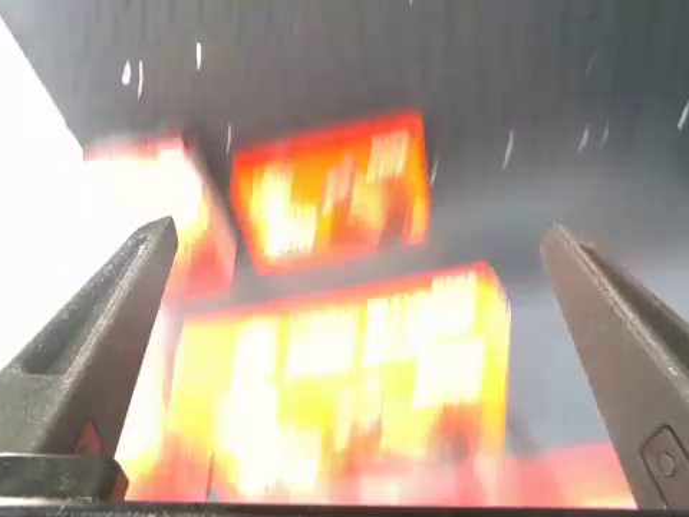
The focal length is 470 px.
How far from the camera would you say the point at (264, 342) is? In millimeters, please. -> 243
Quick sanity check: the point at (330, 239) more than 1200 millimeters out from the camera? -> Nope
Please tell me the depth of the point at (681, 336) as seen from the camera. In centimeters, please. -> 7.9
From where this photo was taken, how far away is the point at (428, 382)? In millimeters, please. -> 249
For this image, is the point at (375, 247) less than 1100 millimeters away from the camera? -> Yep
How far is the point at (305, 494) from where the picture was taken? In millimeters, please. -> 288
